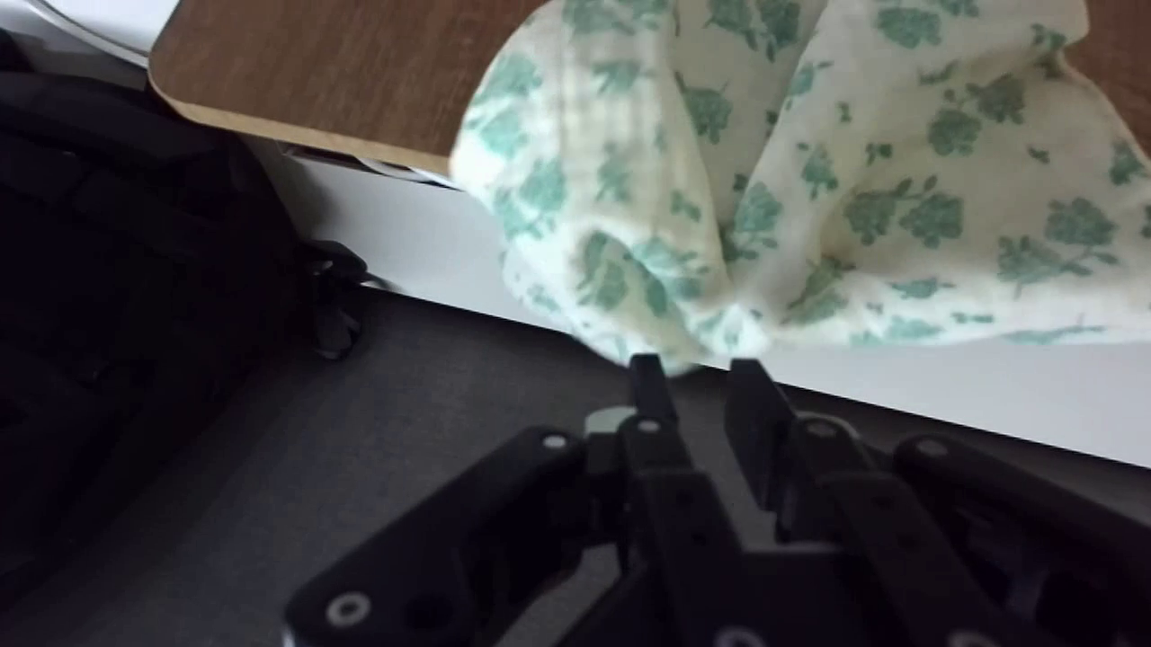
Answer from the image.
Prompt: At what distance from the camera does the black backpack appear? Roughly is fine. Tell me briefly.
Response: Around 53 cm.

